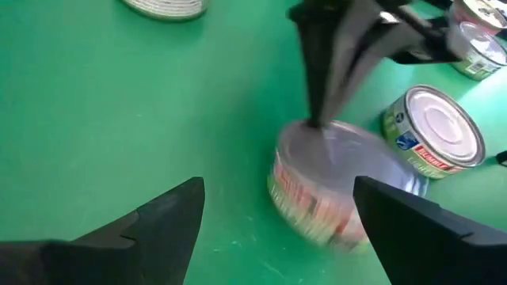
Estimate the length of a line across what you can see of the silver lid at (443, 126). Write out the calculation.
Real size ≈ 8.4 cm
Edge pixels: (408, 91), (479, 162)
Size in the image = √((479 - 408)² + (162 - 91)²) = 100 px
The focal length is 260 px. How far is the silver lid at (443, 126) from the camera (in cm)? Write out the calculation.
Depth = focal length · real size / size in the image = 260 · 8.4 / 100 = 21.8 cm
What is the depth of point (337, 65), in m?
0.162
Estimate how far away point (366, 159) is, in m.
0.159
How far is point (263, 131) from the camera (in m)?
0.200
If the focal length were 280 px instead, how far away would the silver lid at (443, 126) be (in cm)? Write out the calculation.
Depth = focal length · real size / size in the image = 280 · 8.4 / 100 = 23.5 cm
